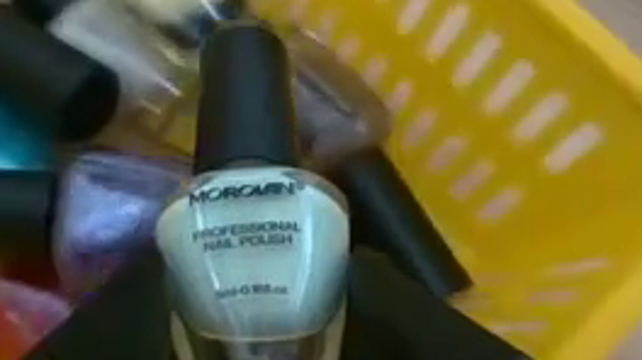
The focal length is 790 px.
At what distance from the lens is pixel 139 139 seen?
5.23 inches

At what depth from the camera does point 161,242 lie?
101 millimetres

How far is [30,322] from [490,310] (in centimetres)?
7.4

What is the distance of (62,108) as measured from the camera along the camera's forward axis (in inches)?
4.78

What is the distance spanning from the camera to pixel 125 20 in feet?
0.441

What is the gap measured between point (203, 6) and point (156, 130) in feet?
0.077

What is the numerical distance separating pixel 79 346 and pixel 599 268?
0.076 metres

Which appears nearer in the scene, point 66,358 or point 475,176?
point 66,358

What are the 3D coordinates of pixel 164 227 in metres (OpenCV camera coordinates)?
(-0.020, 0.006, 0.101)

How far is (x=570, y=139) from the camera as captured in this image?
0.131 metres

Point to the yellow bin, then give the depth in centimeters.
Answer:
(589, 176), 13.1 centimeters

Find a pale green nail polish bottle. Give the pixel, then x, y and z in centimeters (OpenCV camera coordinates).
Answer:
(251, 288), at (-0.8, 1.3, 9.3)

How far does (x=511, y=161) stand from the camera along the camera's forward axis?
0.464ft

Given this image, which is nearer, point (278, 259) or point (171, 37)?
point (278, 259)

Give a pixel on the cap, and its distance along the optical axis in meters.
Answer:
(244,96), 0.118 meters

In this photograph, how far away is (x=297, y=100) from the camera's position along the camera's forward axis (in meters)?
0.146

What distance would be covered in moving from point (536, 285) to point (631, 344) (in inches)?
1.96

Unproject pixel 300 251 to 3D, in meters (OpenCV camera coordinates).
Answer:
(-0.003, 0.008, 0.095)

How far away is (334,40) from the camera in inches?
6.20

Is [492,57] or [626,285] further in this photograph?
[492,57]
